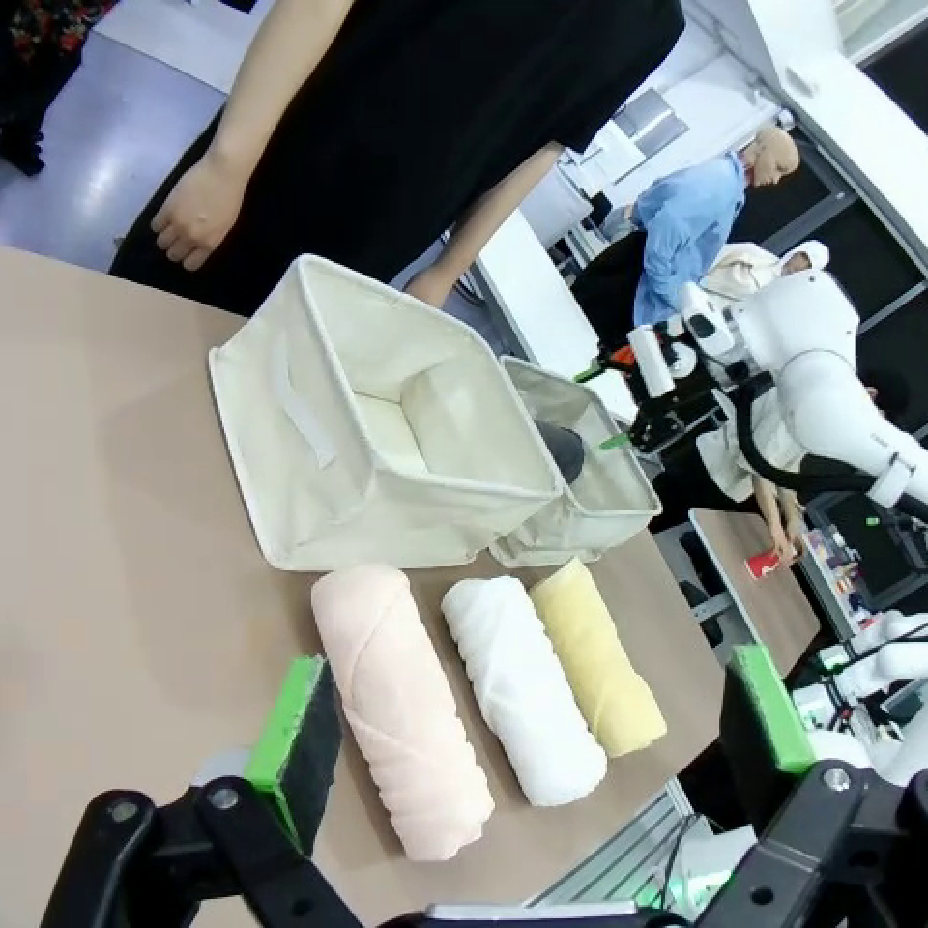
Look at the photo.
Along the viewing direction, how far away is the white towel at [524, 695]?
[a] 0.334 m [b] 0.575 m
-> b
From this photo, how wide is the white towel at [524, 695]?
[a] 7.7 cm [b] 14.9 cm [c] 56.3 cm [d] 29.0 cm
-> a
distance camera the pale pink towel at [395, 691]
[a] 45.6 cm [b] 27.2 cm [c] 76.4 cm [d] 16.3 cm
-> a
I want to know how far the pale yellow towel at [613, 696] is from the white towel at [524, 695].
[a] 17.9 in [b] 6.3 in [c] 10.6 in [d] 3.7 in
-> b
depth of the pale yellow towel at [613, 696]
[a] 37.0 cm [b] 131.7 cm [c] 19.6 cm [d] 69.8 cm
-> d
